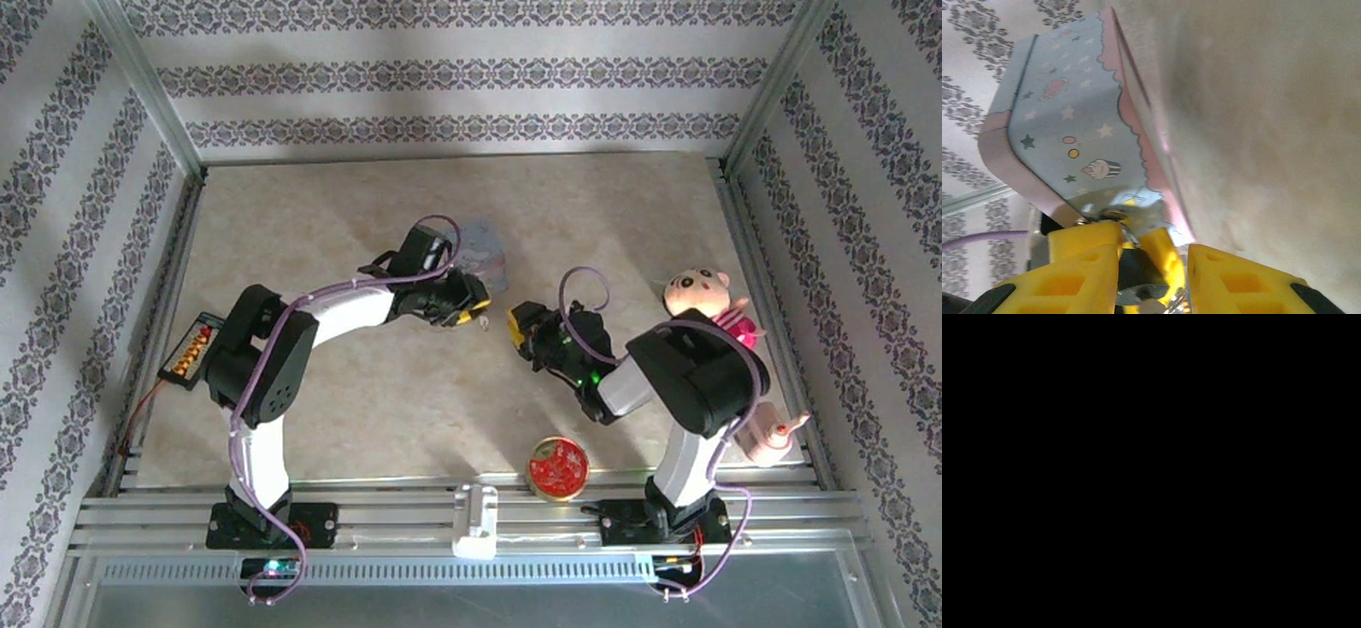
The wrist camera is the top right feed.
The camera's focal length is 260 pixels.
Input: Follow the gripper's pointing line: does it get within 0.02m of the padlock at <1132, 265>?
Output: no
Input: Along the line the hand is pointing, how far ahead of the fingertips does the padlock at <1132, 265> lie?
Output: About 0.02m.
